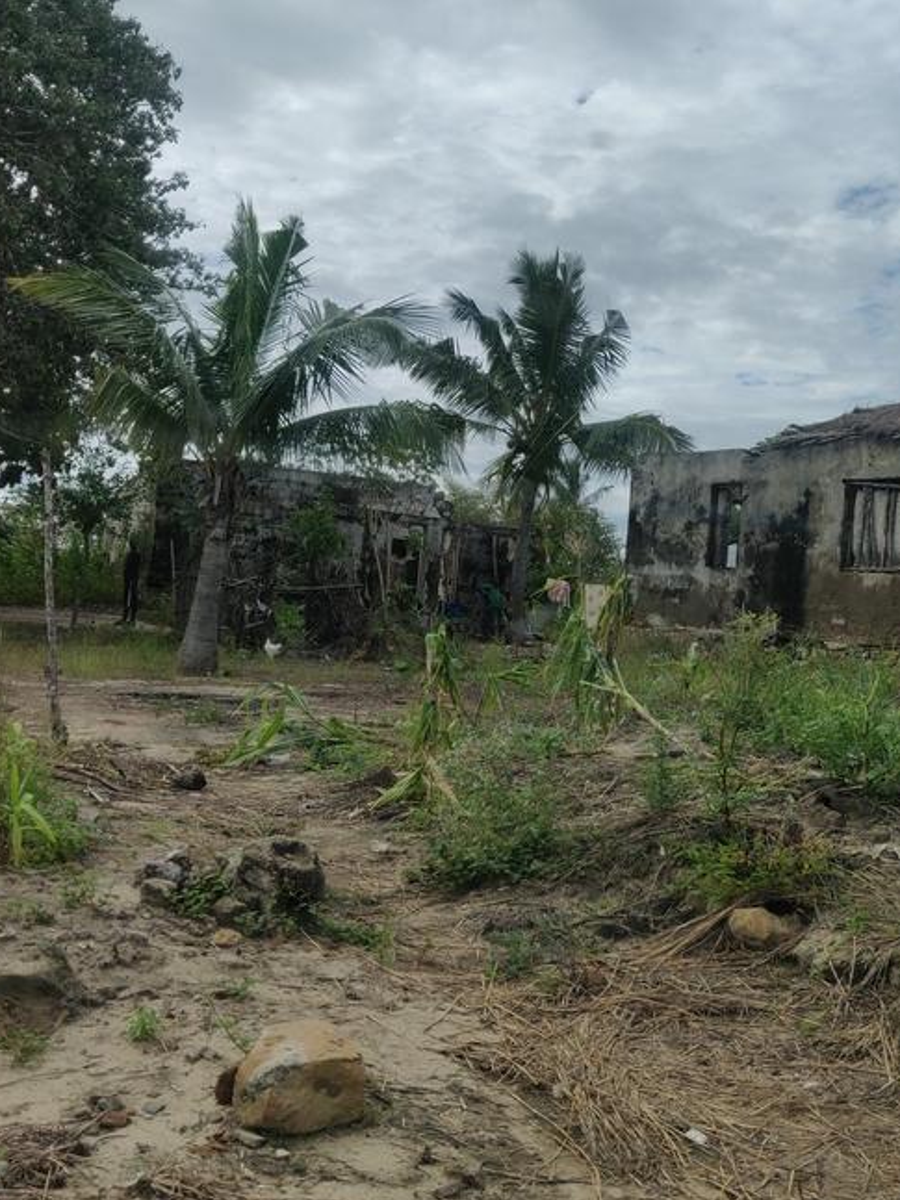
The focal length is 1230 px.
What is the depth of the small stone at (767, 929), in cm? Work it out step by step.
Endpoints: (725, 928), (799, 928)
True span ≈ 26.2 cm
Span in pixels = 799 - 725 = 74 px
Distance from the camera = focal length * true span / span in pixels = 1230 * 26.2 / 74 = 435.5 cm
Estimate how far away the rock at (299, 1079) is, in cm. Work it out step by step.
Endpoints: (233, 1080), (370, 1080)
True span ≈ 31.0 cm
Span in pixels = 370 - 233 = 137 px
Distance from the camera = focal length * true span / span in pixels = 1230 * 31.0 / 137 = 278.3 cm
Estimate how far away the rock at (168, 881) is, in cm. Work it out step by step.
Endpoints: (177, 849), (154, 908)
True span ≈ 22.1 cm
Span in pixels = sqrt((177 - 154)^2 + (908 - 849)^2) = 63 px
Distance from the camera = focal length * true span / span in pixels = 1230 * 22.1 / 63 = 431.5 cm
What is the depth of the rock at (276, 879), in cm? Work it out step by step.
Endpoints: (227, 878), (325, 878)
True span ≈ 34.9 cm
Span in pixels = 325 - 227 = 98 px
Distance from the camera = focal length * true span / span in pixels = 1230 * 34.9 / 98 = 438.0 cm
